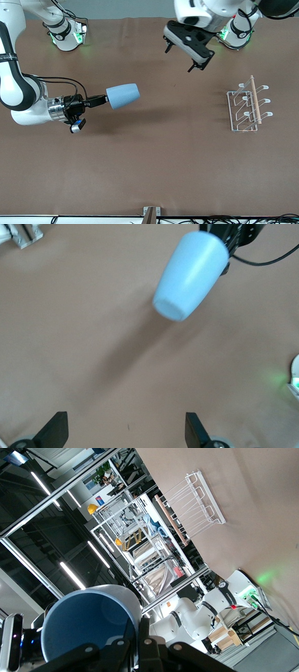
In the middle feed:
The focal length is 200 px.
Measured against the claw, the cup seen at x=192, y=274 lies right.
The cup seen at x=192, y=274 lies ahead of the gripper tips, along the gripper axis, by 18.8 centimeters.
